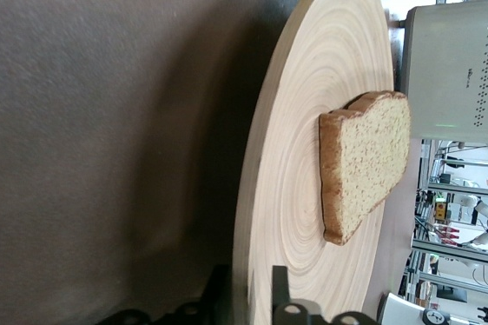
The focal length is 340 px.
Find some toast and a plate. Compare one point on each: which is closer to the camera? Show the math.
Toast: pixel (365, 162), depth ~ 29.5 cm
Plate: pixel (295, 132), depth ~ 21.6 cm
Depths: 21.6 < 29.5
Closer: plate
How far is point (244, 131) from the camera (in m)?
0.192
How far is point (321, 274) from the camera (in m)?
0.292
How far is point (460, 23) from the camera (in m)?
0.559
